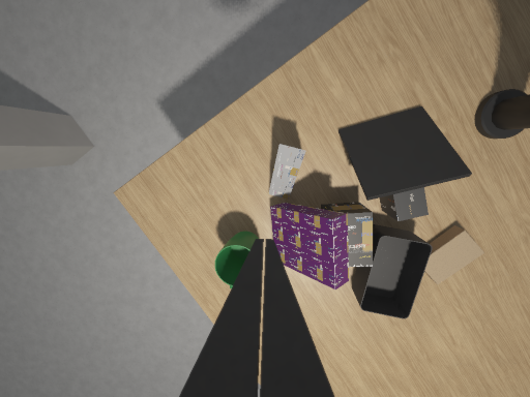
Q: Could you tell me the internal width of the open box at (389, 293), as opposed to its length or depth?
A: 4 inches
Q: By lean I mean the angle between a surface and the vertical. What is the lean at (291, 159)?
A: 44°
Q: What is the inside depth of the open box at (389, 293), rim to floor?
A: 3 inches
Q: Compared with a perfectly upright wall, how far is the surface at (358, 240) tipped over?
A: 90°
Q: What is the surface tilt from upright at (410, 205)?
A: 90°
